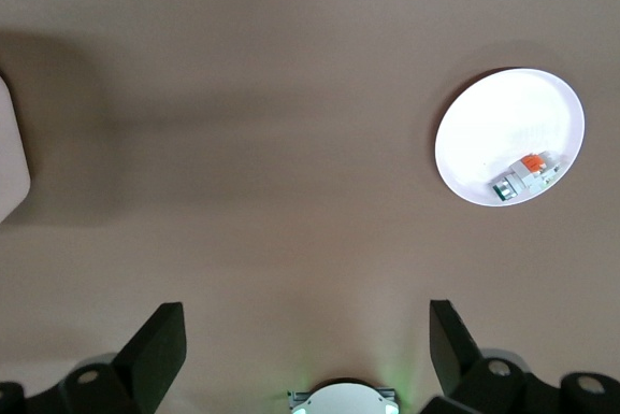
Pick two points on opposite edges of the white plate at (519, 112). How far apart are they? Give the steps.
Physical span ≈ 18.6 cm
Edge pixels: (445, 180), (575, 94)
Span in pixels = √((575 − 445)² + (180 − 94)²) = 156 px
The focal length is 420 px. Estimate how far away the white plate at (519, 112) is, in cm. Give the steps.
Distance from the camera = focal length × physical span / span in pixels = 420 × 18.6 / 156 = 50.1 cm
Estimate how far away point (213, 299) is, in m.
0.633
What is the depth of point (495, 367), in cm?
10.3
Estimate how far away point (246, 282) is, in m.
0.621
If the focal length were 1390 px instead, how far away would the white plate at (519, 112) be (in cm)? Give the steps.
Distance from the camera = focal length × physical span / span in pixels = 1390 × 18.6 / 156 = 165.7 cm
